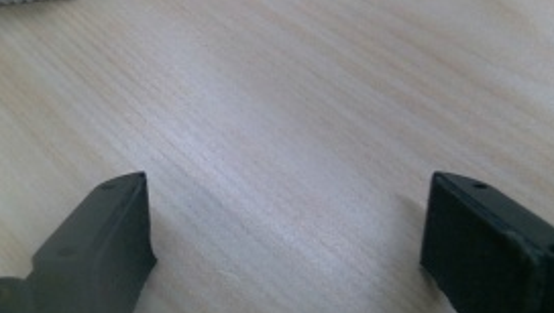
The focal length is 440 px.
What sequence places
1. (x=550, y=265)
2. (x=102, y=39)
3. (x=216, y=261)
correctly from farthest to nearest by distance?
(x=102, y=39)
(x=216, y=261)
(x=550, y=265)

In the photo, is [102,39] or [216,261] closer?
[216,261]

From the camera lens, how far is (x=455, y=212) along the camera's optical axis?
82mm

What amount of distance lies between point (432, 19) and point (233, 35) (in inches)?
2.31

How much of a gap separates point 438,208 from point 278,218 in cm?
3.9

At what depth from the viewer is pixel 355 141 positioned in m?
0.119

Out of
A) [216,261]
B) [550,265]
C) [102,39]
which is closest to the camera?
[550,265]

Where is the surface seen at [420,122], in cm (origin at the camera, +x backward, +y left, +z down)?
(-12.1, -3.8, -0.9)

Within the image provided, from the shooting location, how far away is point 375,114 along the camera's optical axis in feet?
0.399

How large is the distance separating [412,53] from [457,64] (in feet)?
0.041

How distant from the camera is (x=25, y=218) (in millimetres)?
106

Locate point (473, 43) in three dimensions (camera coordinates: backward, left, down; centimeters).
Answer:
(-13.2, -5.6, -3.2)

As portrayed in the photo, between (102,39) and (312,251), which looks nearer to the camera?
(312,251)

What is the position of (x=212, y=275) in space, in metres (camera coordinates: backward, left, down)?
(-0.104, 0.015, 0.028)

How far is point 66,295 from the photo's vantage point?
0.062 metres

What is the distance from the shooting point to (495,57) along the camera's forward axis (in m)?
0.130

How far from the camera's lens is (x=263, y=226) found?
0.357 ft

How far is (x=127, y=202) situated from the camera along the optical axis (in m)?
0.080

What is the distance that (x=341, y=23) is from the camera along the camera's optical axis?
0.133 meters

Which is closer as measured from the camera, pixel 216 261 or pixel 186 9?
pixel 216 261

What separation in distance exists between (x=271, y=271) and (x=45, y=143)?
6.9cm
